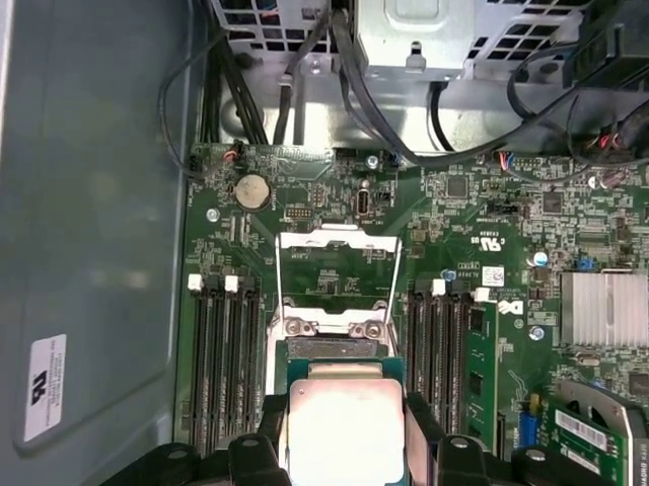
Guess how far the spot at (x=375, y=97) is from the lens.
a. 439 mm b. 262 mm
b
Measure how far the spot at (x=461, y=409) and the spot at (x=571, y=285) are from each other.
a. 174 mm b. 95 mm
b
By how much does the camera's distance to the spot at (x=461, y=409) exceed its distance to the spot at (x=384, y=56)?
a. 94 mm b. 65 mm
b
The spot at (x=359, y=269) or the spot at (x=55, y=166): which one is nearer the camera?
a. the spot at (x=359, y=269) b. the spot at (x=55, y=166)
b
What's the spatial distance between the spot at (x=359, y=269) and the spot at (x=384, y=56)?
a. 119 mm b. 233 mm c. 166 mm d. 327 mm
a
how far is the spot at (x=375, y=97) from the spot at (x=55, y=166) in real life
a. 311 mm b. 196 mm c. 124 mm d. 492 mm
b
